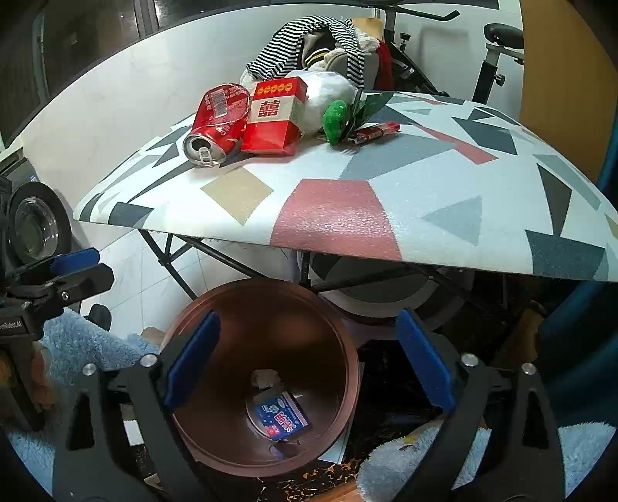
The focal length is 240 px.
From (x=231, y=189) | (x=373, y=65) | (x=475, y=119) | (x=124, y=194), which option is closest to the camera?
(x=231, y=189)

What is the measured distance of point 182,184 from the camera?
24.0 cm

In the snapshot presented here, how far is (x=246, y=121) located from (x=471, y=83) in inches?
51.15

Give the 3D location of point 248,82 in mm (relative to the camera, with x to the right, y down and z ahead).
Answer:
(-284, -774, 892)

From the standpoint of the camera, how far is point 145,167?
342mm

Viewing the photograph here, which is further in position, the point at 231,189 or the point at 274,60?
the point at 274,60

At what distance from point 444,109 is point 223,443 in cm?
72.5

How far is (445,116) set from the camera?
0.308m

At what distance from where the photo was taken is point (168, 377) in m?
0.063

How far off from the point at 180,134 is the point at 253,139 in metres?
0.372

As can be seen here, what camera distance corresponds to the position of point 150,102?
83.3 cm

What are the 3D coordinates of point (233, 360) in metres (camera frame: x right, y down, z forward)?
(-0.145, 0.218, 0.406)

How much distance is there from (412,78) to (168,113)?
125.2cm

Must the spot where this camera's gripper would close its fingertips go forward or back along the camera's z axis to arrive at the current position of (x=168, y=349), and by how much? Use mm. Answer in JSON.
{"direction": "back", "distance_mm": 55}

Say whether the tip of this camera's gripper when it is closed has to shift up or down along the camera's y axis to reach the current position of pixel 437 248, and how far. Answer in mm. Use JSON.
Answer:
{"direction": "up", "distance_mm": 36}

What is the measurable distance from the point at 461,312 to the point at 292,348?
0.378m

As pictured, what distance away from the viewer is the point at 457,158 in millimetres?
195

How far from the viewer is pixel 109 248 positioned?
1084 millimetres

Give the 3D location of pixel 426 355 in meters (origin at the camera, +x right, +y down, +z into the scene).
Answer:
(0.046, 0.042, 0.078)

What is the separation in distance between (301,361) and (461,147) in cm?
44.2

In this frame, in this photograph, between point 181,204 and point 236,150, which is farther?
point 236,150

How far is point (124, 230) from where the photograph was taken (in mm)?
1122

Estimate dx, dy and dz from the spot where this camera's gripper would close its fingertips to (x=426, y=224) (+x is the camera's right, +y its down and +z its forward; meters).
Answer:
(0.075, -0.051, 0.010)

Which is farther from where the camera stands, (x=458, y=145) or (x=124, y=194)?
(x=124, y=194)

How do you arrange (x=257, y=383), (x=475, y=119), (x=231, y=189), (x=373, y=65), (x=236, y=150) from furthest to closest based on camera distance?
1. (x=373, y=65)
2. (x=257, y=383)
3. (x=475, y=119)
4. (x=236, y=150)
5. (x=231, y=189)

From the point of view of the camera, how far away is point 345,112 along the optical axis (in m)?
0.219

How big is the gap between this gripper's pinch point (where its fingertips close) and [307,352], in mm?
334
